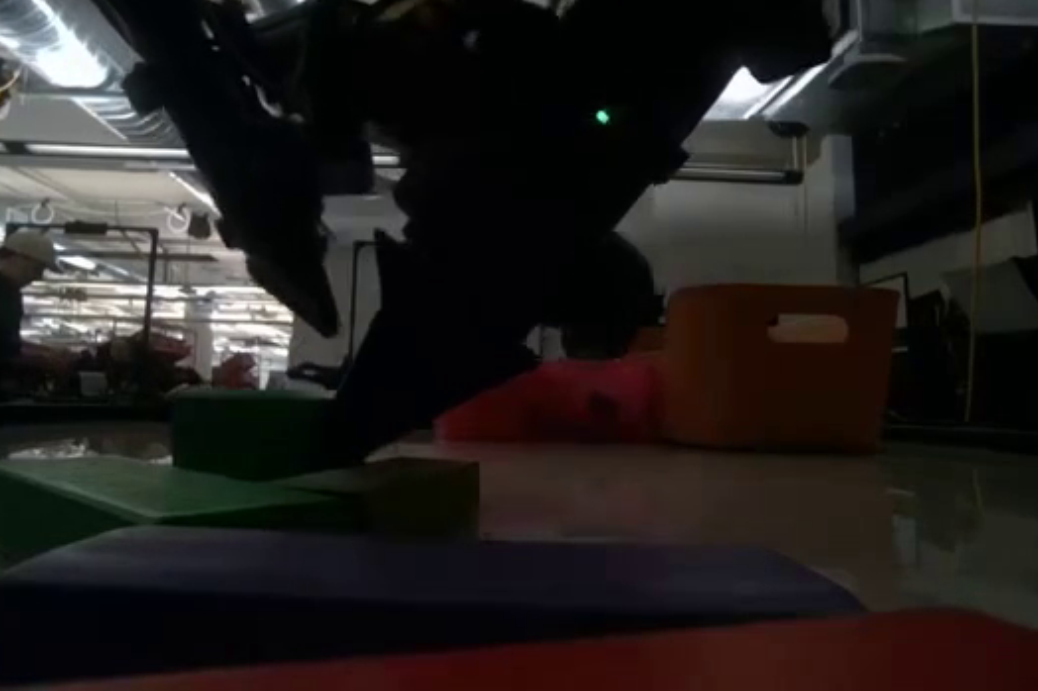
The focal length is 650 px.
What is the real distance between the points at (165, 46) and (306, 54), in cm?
31.9
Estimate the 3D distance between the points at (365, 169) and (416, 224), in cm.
34.0
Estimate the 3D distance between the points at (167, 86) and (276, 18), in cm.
9.1
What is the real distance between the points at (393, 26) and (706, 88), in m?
0.10
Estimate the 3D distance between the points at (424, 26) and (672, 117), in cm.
7.9
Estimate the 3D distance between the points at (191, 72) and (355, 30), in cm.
31.4
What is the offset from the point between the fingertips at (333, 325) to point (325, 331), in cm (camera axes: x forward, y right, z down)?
1.2, -0.8, 0.4
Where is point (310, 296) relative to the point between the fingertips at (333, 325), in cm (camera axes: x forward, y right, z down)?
-2.0, -1.0, -1.8
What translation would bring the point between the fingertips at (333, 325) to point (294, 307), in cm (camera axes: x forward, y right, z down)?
1.5, -3.0, -1.2
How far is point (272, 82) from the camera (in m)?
0.44
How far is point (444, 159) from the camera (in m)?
0.12
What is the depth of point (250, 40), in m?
0.44
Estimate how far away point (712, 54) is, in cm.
19.2
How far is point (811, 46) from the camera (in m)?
0.21
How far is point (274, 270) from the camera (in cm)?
39.2
